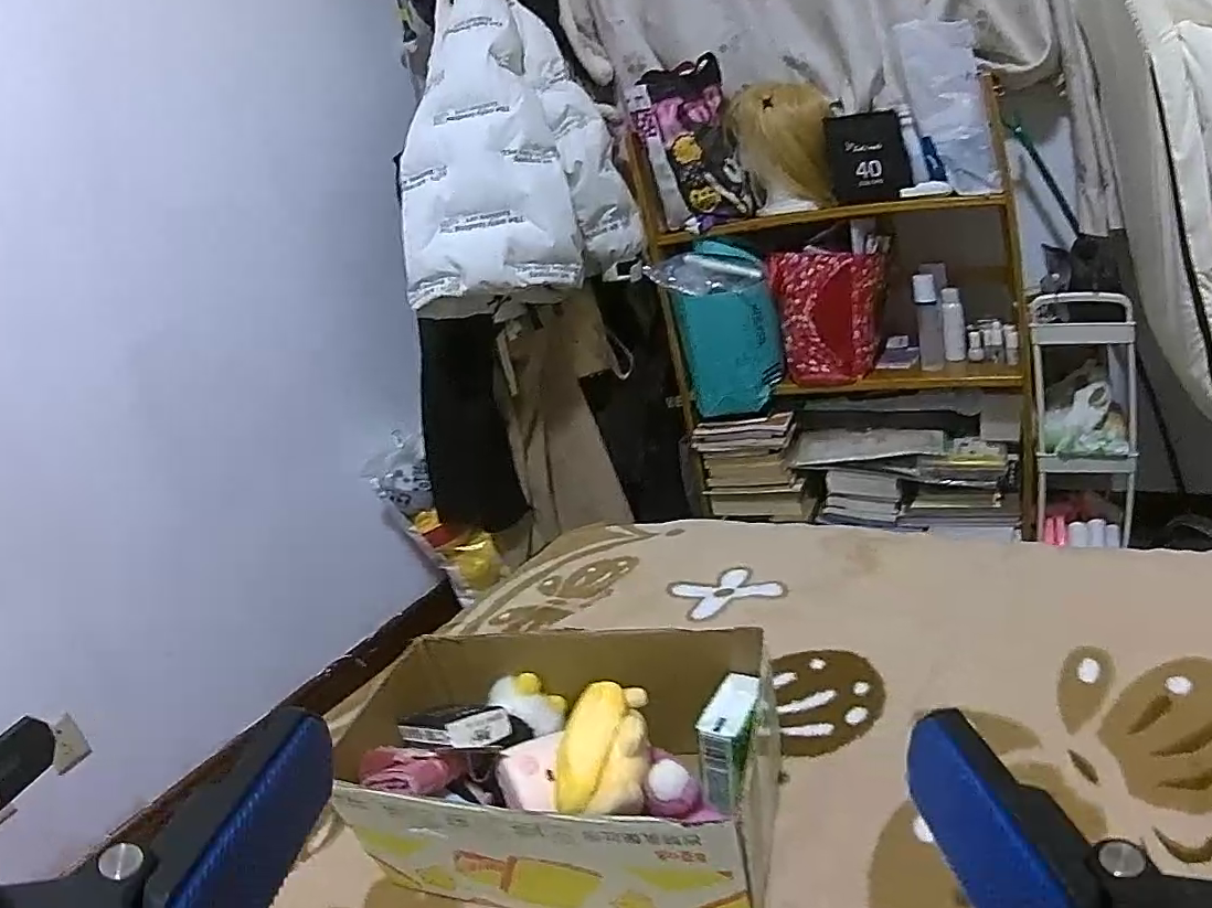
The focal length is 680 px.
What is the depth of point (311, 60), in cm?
118.7
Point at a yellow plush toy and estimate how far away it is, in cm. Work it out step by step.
Position in the image: (602, 758)
Endpoints: (558, 745), (649, 750)
Span in pixels = sqrt((649 - 558)**2 + (750 - 745)**2) = 91 px
Real span ~ 4.5 cm
Depth = focal length * real span / span in pixels = 680 * 4.5 / 91 = 33.6 cm
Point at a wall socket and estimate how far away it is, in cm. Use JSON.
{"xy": [68, 743], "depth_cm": 87.4}
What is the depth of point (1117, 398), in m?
0.973
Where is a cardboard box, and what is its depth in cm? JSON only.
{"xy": [583, 867], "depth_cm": 31.3}
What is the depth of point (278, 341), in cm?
123.7
